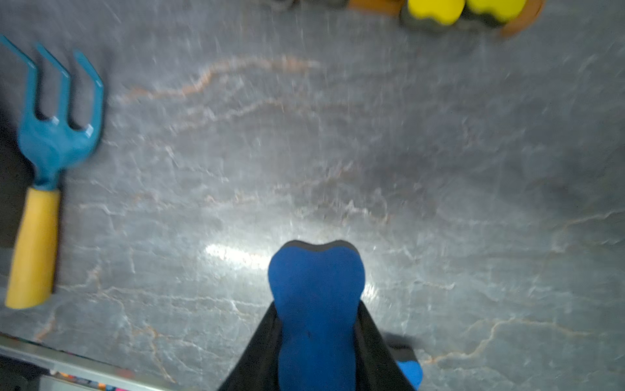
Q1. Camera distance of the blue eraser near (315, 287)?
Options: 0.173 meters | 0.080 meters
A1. 0.080 meters

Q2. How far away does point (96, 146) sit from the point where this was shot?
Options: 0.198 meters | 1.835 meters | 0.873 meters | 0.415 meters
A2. 0.198 meters

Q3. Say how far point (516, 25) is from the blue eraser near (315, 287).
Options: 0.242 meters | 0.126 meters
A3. 0.242 meters

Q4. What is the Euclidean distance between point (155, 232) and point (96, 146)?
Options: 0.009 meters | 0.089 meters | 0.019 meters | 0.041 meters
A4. 0.089 meters

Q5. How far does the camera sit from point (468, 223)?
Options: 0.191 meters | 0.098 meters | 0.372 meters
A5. 0.191 meters

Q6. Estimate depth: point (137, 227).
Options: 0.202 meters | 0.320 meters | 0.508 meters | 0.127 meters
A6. 0.202 meters

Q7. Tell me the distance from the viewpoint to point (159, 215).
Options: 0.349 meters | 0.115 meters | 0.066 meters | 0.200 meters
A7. 0.200 meters

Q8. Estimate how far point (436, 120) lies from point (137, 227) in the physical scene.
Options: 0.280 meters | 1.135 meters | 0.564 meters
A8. 0.280 meters

